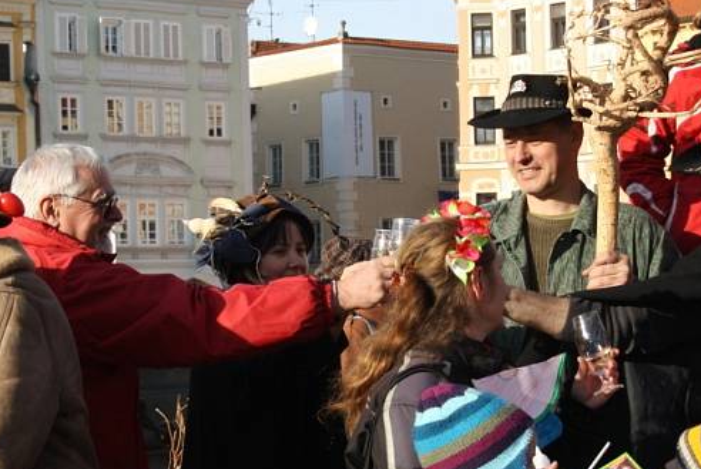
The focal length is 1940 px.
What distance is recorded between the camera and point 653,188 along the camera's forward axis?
6.99m

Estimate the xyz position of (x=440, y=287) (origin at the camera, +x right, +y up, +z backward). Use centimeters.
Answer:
(26, -15, -549)

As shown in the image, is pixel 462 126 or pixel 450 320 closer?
pixel 450 320

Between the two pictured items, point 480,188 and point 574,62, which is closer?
point 574,62

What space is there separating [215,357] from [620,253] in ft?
4.77

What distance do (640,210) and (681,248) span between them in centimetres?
39

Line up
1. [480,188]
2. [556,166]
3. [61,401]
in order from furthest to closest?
1. [480,188]
2. [556,166]
3. [61,401]

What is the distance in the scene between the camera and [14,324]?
520cm

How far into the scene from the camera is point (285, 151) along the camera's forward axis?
3011 inches

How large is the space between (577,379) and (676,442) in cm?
55

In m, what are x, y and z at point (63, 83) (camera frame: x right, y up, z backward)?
(-10.16, 5.34, -68.84)

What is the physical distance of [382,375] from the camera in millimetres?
5391

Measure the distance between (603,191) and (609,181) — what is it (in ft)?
0.12

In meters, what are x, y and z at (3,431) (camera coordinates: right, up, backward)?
(-0.91, -0.52, -5.10)

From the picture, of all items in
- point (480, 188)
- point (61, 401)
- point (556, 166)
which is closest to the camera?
point (61, 401)

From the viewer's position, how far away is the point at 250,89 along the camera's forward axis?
7521 centimetres

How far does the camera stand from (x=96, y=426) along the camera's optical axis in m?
6.13

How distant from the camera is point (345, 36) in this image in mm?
71870

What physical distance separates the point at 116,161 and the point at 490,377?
64.9 meters

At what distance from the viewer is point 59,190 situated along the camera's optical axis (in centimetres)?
620

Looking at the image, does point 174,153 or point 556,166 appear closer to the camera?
point 556,166

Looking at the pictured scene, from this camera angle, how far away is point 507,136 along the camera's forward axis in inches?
265

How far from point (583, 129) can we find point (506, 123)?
0.32m
